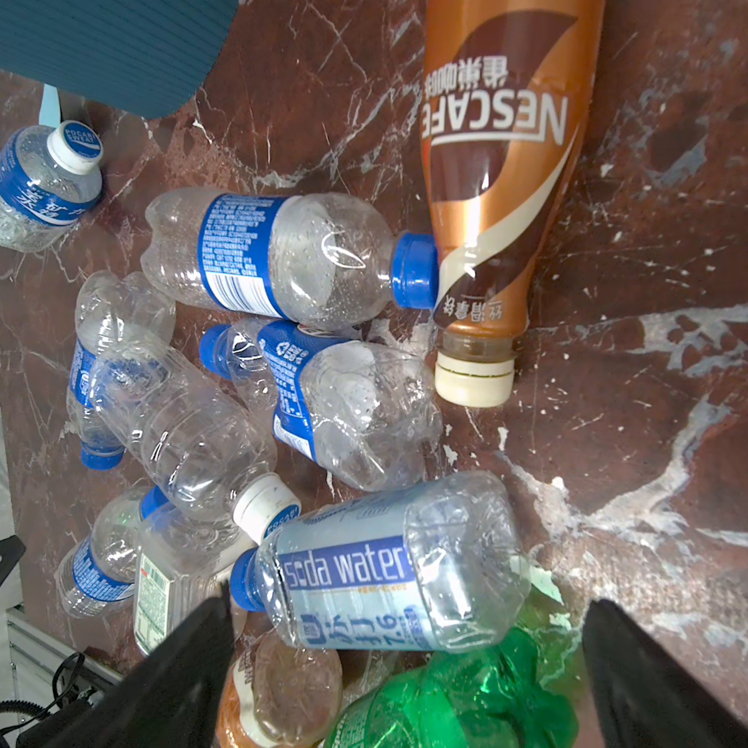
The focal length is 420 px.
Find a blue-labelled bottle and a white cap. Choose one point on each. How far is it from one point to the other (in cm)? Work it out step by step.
Blue-labelled bottle: pixel (399, 570), depth: about 15.6 cm
White cap: pixel (469, 383), depth: about 16.5 cm
Gap in the image plane: about 7.0 cm
Depth gap = 16.5 - 15.6 = 0.9 cm
Distance = sqrt(gap in the image plane^2 + depth gap^2) = sqrt(7.0^2 + 0.9^2) = 7.1 cm
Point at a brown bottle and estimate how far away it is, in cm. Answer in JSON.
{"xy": [511, 53], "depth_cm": 12.3}
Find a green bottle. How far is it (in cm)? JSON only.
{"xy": [474, 699], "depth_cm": 15.7}
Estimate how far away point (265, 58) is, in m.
0.257
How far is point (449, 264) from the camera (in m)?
0.157
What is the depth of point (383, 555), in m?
0.159
